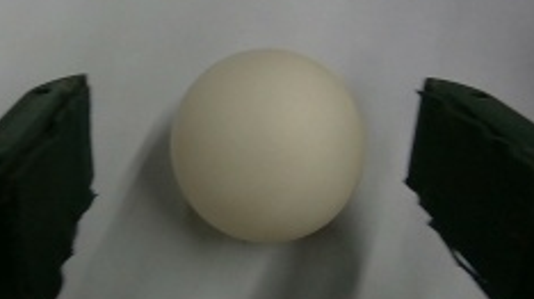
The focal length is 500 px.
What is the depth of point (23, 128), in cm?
7.4
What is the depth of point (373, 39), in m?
0.144
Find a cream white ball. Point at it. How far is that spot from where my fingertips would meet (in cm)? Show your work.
Where the fingertips would meet: at (249, 126), depth ≈ 11.4 cm
Cream white ball: at (265, 131), depth ≈ 8.8 cm
Forward = object depth - fingertip depth = 8.8 - 11.4 = -2.6 cm
Right of the fingertips ≈ 0.1 cm
Down from the fingertips ≈ -0.1 cm
Distance = sqrt(forward^2 + right^2 + down^2) = sqrt((-2.6)^2 + 0.1^2 + (-0.1)^2) = 2.6 cm
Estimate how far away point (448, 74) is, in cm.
14.0
